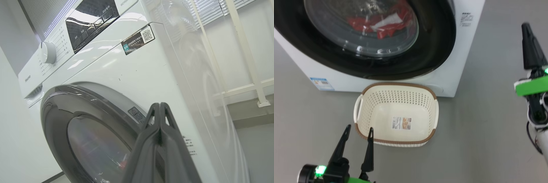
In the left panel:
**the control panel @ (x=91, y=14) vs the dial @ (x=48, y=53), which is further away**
the dial

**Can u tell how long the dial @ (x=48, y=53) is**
0.052 meters

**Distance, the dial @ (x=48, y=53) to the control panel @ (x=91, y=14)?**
0.159 meters

